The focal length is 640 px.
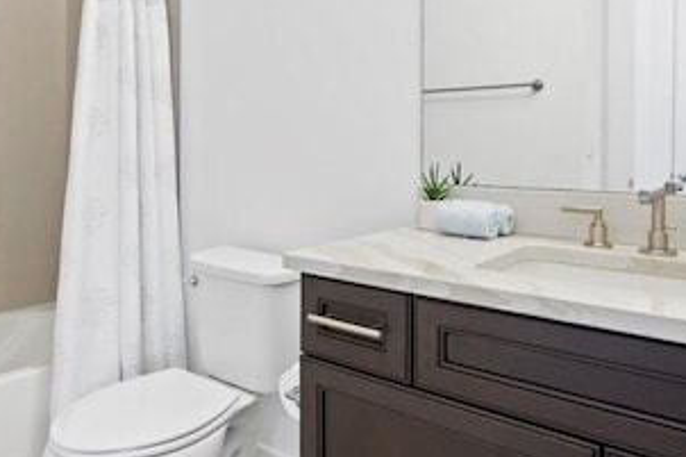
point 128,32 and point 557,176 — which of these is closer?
point 557,176

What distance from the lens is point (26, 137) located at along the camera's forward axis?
2.54 m

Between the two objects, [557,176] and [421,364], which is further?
[557,176]

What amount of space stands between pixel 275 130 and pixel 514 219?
0.77 metres

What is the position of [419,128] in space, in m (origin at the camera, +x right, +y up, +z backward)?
(0.19, 0.27, -1.72)

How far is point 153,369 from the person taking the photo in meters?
2.12

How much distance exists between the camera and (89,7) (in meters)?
1.86

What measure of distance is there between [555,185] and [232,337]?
0.96 m

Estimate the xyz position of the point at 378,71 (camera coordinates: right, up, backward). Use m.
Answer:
(0.09, 0.44, -1.76)

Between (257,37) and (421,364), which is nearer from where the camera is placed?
(421,364)

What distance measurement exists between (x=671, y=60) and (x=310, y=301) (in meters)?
0.91

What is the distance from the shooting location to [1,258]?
2.51m

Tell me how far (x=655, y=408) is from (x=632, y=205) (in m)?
0.64

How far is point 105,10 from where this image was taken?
190 centimetres

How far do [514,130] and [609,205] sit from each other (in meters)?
0.27

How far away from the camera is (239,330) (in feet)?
6.07

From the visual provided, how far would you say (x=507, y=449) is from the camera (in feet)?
3.49

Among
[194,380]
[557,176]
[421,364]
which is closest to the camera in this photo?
[421,364]

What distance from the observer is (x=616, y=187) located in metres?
1.49

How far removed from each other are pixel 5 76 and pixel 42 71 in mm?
166

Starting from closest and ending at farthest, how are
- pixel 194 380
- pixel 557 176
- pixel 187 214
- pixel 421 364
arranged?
1. pixel 421 364
2. pixel 557 176
3. pixel 194 380
4. pixel 187 214

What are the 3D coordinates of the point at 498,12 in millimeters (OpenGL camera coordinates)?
(374, 535, -1582)

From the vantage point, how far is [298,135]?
1.94 m
